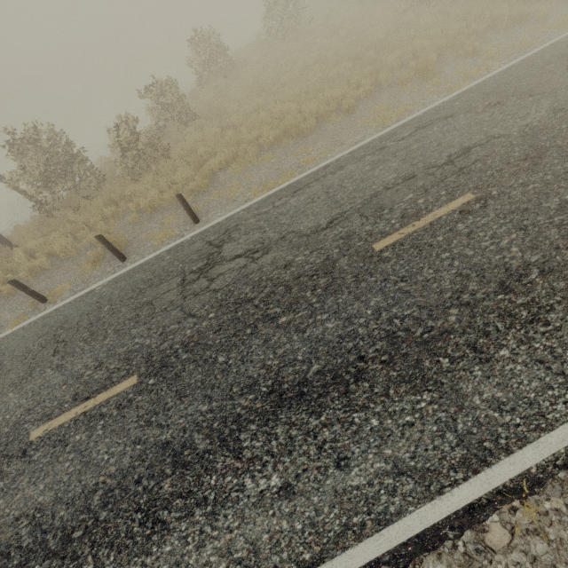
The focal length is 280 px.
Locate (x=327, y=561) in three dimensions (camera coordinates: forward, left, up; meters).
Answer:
(3.23, -0.50, -3.15)

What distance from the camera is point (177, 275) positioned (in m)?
6.90

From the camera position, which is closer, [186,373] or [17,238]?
[186,373]

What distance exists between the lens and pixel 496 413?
355cm

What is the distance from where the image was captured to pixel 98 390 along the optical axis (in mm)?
5461

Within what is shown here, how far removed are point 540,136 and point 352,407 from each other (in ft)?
22.6

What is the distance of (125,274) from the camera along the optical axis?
7660mm

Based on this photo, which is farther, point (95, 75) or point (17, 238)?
point (95, 75)

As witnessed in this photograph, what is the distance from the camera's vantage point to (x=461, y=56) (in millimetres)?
9539

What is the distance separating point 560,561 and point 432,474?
1.25m

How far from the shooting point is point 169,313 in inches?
242

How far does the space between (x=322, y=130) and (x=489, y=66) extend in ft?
17.0

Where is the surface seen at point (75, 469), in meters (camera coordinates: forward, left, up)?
(4.67, 3.42, -3.04)

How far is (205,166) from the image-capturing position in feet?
33.0

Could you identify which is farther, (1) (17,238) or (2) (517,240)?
(1) (17,238)

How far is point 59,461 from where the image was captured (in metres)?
4.84

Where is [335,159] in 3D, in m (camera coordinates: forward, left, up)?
(7.98, -1.43, 3.50)

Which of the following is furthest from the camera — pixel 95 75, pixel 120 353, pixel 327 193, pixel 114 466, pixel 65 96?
pixel 95 75

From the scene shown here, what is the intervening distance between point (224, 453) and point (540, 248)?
5875 millimetres

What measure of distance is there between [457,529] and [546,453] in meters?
1.33

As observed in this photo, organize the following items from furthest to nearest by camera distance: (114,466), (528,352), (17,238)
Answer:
(17,238) → (114,466) → (528,352)
